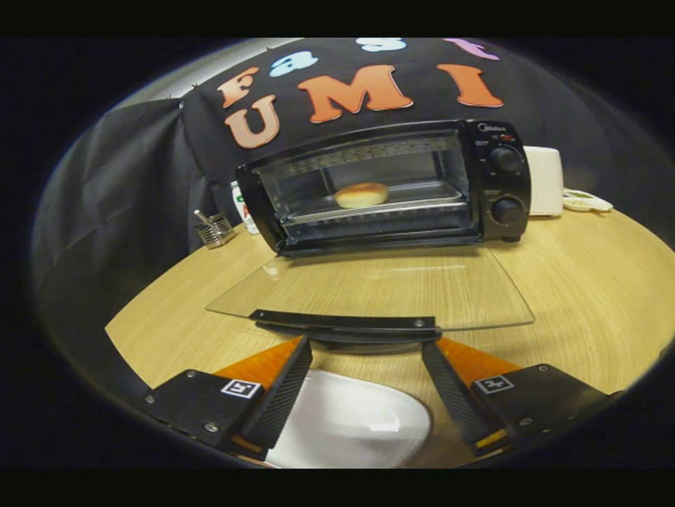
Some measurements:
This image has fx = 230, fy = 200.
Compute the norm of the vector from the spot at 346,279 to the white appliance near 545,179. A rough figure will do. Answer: roughly 380 mm
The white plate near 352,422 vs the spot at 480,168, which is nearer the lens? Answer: The white plate near 352,422 is nearer.
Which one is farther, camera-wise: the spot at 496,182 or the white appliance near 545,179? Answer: The farther one is the white appliance near 545,179.
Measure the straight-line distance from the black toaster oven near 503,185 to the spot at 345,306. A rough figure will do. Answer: About 234 mm.
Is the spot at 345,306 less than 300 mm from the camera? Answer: yes
